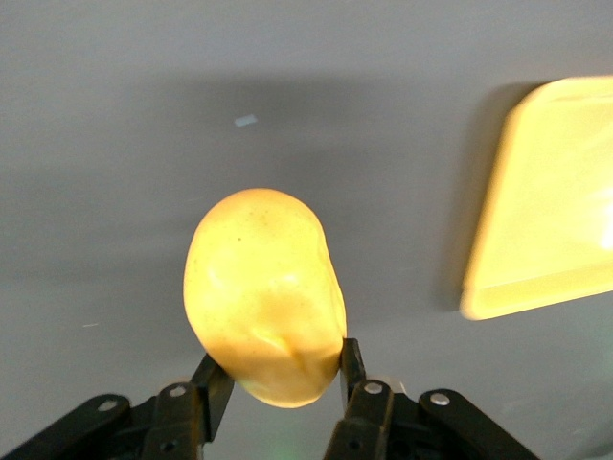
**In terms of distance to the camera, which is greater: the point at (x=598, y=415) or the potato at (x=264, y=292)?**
the point at (x=598, y=415)

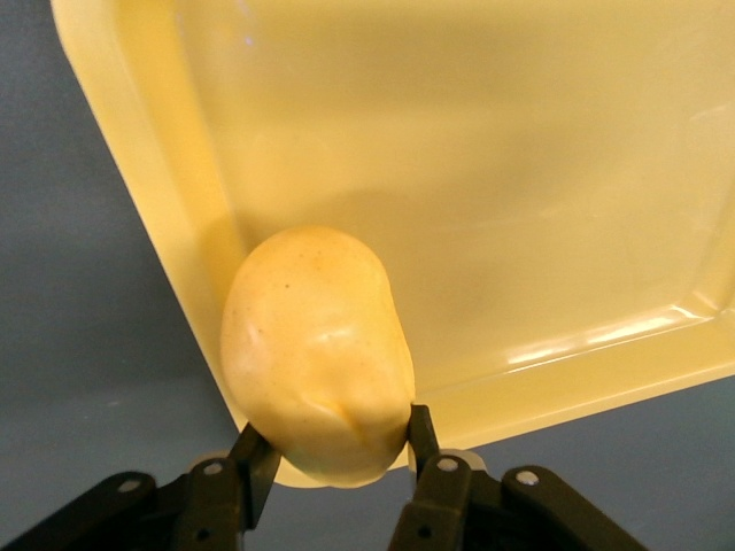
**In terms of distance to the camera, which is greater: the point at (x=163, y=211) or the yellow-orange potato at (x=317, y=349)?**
the point at (x=163, y=211)

